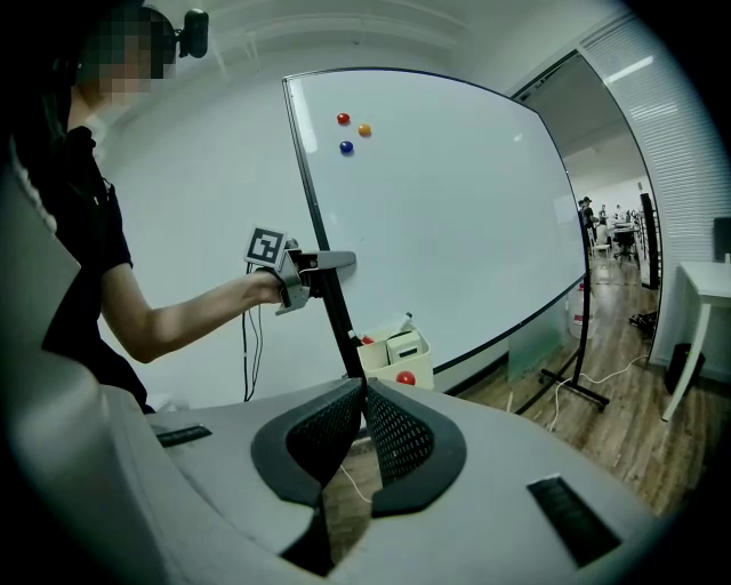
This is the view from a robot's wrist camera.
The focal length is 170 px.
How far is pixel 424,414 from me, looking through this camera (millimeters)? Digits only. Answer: 64
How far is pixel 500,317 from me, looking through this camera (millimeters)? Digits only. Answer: 380
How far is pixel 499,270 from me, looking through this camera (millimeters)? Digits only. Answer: 371
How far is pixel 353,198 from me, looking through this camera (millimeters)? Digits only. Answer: 310
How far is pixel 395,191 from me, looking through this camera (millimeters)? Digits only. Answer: 321
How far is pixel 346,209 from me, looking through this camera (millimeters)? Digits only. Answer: 311
